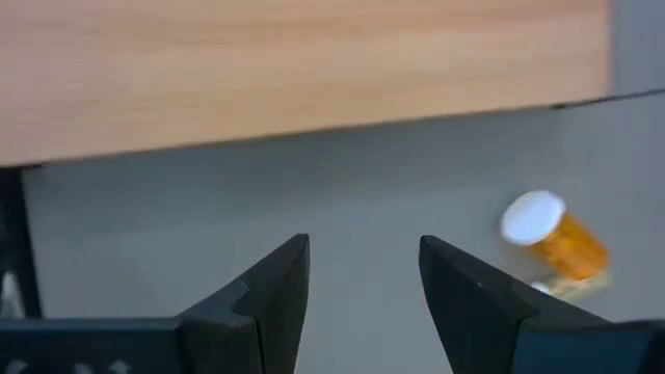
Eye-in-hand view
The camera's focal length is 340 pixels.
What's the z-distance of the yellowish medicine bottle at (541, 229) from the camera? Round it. 9in
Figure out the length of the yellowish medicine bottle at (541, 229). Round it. 3in
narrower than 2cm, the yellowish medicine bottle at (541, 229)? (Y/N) N
